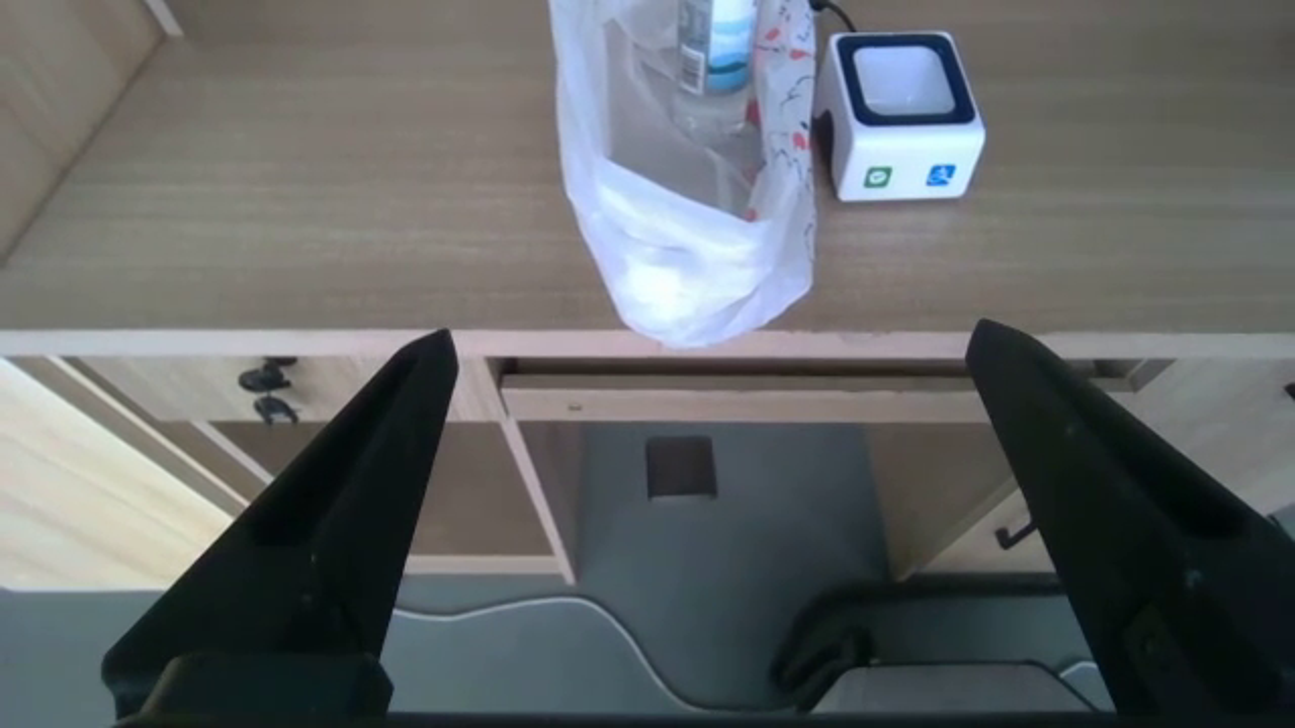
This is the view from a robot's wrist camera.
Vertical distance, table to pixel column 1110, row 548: 25 cm
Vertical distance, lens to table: 34 cm
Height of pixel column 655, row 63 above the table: 3 cm
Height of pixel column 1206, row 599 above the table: 26 cm
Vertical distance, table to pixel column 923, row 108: 6 cm
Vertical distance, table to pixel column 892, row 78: 6 cm
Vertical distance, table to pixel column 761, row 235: 10 cm
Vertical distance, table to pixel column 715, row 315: 5 cm
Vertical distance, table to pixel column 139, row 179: 0 cm
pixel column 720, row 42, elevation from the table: 9 cm
